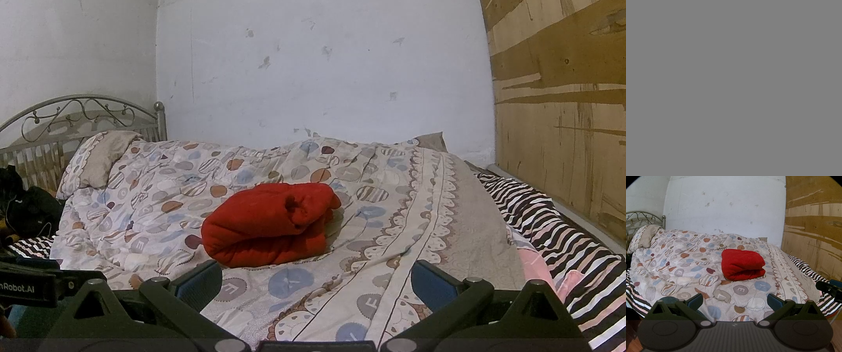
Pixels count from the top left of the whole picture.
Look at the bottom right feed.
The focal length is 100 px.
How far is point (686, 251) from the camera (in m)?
0.648
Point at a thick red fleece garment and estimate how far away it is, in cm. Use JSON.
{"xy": [742, 264], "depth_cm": 39.8}
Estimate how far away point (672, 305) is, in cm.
7.9
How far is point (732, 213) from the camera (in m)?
1.518
